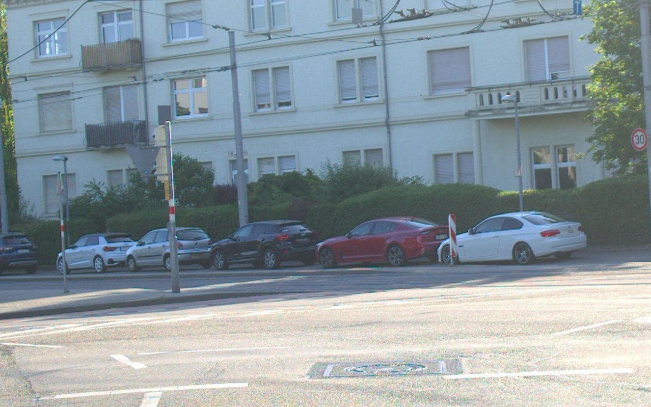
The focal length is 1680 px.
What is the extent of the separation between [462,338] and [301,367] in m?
2.90

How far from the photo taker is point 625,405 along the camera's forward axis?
37.6 feet

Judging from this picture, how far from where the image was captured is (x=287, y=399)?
1233cm

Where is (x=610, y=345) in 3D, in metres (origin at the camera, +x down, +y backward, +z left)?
(1.31, -15.54, -2.65)

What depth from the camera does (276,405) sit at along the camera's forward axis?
12030mm

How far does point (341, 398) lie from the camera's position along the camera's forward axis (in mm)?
12355

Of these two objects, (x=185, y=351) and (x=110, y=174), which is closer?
(x=185, y=351)

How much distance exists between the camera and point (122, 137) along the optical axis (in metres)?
78.5

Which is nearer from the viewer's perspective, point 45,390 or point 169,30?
point 45,390

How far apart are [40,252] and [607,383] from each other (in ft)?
181

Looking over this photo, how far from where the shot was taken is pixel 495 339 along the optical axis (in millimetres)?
16676

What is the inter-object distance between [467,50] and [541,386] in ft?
191

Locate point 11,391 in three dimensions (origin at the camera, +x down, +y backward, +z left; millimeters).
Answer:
(1545, -13955, 2603)

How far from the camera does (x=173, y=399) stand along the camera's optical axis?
12613mm

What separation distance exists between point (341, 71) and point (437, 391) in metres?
61.2

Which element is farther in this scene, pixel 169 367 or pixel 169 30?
pixel 169 30

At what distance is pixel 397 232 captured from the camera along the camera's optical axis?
49.3 meters

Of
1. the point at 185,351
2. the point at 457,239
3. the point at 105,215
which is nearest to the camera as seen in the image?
the point at 185,351

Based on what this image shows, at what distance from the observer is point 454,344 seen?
1618 centimetres

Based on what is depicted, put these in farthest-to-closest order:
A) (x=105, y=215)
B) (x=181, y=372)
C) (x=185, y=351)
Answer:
(x=105, y=215), (x=185, y=351), (x=181, y=372)

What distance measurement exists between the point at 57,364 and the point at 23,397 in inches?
93.1

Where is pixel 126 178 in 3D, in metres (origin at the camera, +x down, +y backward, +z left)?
(-1.15, -79.69, 9.39)

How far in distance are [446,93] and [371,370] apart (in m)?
57.2
